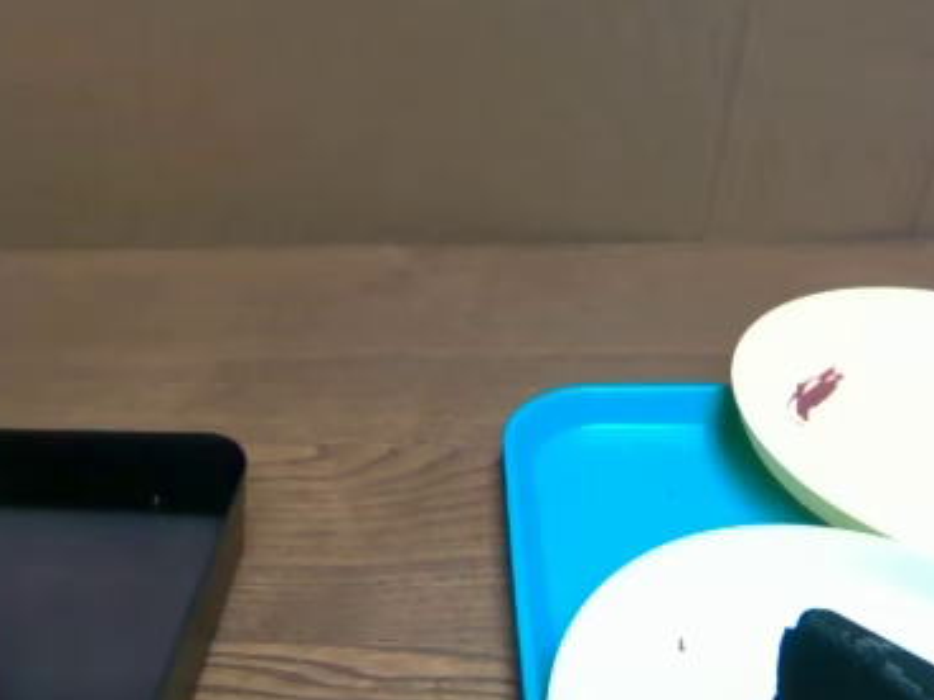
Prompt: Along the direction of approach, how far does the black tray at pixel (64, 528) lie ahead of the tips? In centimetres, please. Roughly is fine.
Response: 22 cm

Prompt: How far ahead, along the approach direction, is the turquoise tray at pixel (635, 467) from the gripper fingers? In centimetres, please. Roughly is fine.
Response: 24 cm

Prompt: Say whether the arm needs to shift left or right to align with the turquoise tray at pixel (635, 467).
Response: Right

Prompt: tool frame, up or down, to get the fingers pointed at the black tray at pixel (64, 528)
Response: Down

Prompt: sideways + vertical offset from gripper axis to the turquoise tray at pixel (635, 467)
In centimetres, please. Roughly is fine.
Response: 12 cm to the right, then 14 cm down

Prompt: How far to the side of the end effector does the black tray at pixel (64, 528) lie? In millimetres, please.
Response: 138 mm to the left

